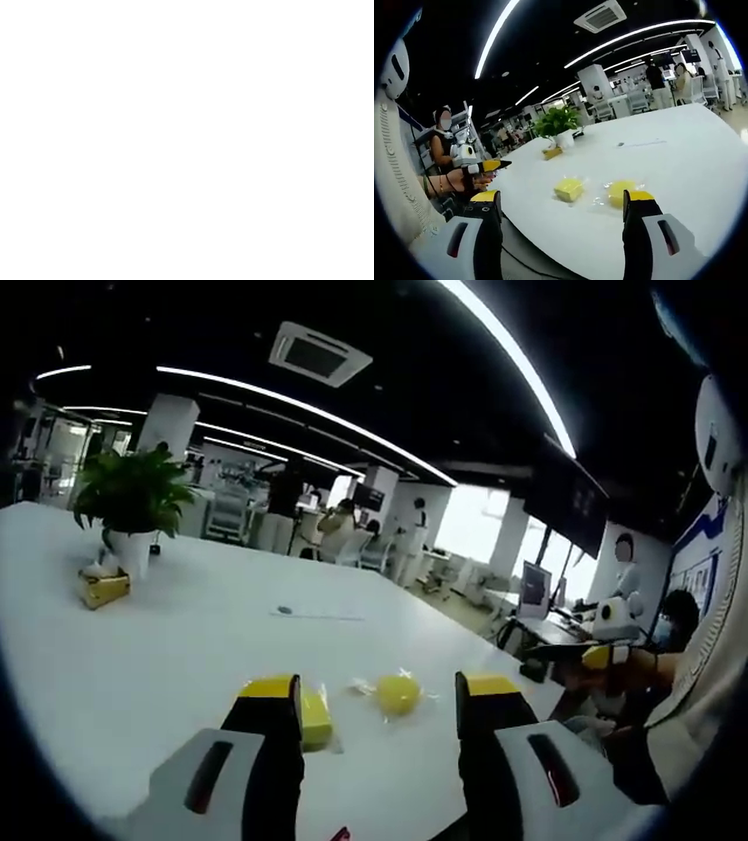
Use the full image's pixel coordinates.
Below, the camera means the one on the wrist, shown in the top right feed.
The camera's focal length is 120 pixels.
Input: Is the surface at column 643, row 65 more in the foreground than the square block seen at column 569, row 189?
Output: No.
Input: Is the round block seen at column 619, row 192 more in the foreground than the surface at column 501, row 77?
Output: Yes.
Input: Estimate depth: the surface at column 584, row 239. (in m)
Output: Around 0.221 meters.
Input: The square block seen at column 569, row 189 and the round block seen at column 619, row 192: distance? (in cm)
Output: Roughly 17.5 centimeters.
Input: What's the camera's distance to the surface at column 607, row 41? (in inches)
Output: The depth is 109.7 inches.
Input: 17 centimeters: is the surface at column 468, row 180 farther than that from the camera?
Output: Yes.
